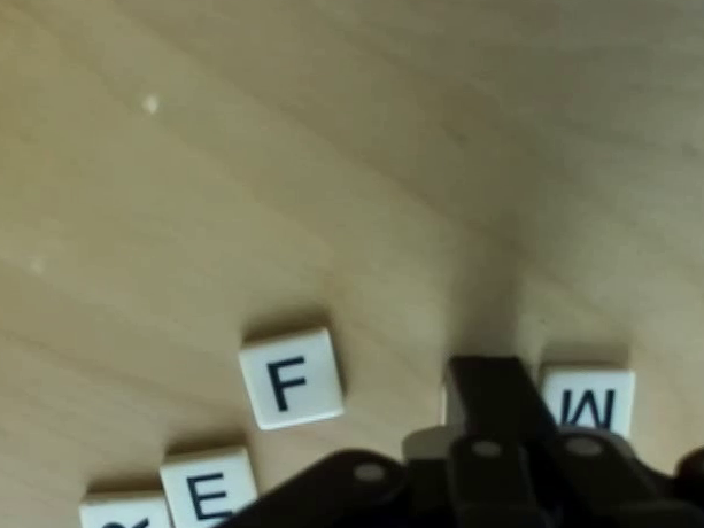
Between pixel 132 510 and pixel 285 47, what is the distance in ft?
0.34

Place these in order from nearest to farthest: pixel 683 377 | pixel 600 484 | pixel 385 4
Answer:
pixel 600 484 < pixel 385 4 < pixel 683 377

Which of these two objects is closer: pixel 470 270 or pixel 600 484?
pixel 600 484

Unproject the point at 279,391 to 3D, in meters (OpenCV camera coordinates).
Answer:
(-0.015, 0.026, 0.171)

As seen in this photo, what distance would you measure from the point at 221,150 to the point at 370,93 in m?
0.03

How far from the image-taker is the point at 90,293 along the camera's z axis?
0.17m

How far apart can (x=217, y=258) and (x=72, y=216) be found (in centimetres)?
2.9

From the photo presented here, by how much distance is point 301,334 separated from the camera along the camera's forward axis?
0.17 m

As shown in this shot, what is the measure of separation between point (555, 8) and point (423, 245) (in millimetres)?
49

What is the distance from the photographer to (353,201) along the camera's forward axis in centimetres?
16.5

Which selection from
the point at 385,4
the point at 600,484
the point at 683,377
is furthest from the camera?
the point at 683,377

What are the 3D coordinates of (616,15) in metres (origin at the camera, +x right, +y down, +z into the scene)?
(0.048, -0.045, 0.156)

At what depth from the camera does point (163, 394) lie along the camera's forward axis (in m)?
0.17

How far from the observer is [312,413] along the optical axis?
0.17 m

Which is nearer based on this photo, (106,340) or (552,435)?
(552,435)

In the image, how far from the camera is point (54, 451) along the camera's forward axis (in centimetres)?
17.9

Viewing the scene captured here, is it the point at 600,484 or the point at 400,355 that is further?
the point at 400,355

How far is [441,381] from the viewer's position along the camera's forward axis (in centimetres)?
17.6

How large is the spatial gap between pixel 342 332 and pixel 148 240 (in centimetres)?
4.3

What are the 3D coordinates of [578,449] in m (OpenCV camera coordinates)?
(0.034, 0.028, 0.127)

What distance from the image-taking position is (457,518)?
0.333ft

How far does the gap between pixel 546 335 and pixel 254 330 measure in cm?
6.0

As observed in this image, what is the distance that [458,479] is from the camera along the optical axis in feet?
0.39
